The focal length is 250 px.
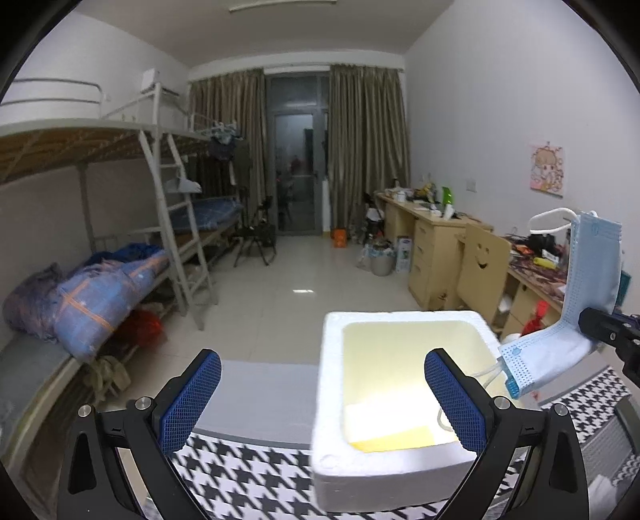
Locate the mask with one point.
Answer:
(584, 296)

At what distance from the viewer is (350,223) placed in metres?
3.479

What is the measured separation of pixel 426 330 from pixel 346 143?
11.550ft

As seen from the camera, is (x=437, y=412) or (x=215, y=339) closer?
(x=437, y=412)

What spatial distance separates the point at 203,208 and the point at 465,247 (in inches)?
118.82

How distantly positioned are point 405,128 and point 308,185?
5.714 ft

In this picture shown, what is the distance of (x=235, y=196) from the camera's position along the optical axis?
326.3cm

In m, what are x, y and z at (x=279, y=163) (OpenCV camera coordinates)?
(-0.651, -1.746, 3.414)

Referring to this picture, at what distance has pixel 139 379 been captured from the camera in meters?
1.124

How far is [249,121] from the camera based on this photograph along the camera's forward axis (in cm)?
291.2

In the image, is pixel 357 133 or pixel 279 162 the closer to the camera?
pixel 357 133

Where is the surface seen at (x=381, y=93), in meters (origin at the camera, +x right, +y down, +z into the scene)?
(0.883, -2.723, 2.804)

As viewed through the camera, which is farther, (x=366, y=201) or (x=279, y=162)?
(x=279, y=162)

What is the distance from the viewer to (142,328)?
50.28 inches

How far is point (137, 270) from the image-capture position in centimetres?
118.0

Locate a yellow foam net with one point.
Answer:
(393, 438)

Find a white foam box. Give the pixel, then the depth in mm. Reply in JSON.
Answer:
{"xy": [403, 318], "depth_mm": 247}

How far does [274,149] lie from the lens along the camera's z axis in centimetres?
331.1

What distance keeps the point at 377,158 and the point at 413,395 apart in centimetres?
358.5

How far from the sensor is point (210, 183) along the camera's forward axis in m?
3.279
